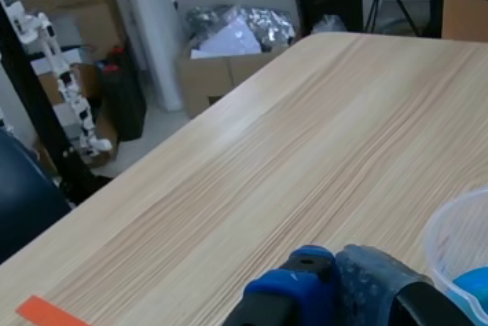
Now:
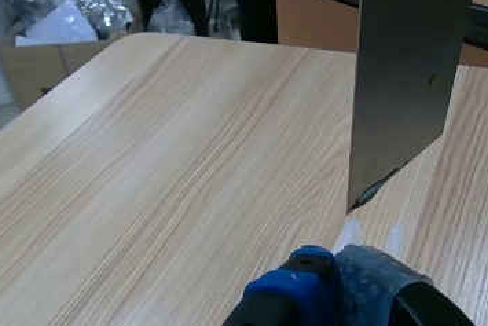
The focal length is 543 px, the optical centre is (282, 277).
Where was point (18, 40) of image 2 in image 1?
[193, 53]
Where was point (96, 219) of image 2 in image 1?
[290, 177]
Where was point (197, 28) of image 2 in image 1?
hidden
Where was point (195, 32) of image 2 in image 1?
hidden
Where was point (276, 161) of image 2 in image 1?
[449, 136]
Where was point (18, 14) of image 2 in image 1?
[194, 31]
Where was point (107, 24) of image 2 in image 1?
[271, 38]
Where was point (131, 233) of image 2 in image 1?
[319, 188]
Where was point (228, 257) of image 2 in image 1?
[405, 210]
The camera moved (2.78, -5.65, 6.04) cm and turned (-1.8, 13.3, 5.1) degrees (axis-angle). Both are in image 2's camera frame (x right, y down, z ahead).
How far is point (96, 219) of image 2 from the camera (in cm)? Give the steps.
In image 1: (290, 177)
Lens distortion: small
Without the rotation = (290, 177) rotated by (1.8, -13.3, -5.1) degrees = (152, 162)
Disparity in y = 162 - 219 = -57 px
Pixels from centre = 162 - 277 = -115 px
Depth = (focal length * move down - pixels from centre * move ahead) / disparity = (543 * (-5.65) - (-115) * 6.04) / (-57) = (-3067.95 - (-694.6)) / (-57) = -2373.35 / (-57) = 41.6 cm
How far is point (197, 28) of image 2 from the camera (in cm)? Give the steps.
In image 1: hidden, so can't triangulate
Estimated depth ≈ 227.4 cm
